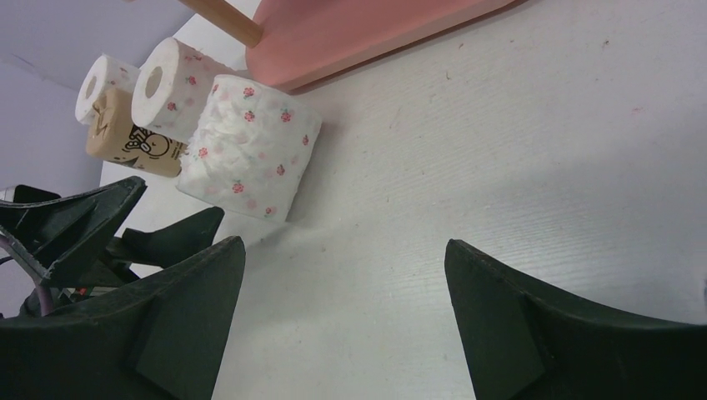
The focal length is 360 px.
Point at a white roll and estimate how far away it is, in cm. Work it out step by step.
Location: (175, 79)
Edge pixels: (154, 131), (198, 52)
Apparent size = sqrt((198 - 154)^2 + (131 - 52)^2) = 90 px
True size ≈ 10.2 cm
Distance = focal length * true size / apparent size = 360 * 10.2 / 90 = 40.8 cm
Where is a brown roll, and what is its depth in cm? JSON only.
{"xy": [126, 145], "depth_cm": 49.3}
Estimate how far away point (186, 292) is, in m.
0.096
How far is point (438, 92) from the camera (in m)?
0.311
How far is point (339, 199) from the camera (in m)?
0.350
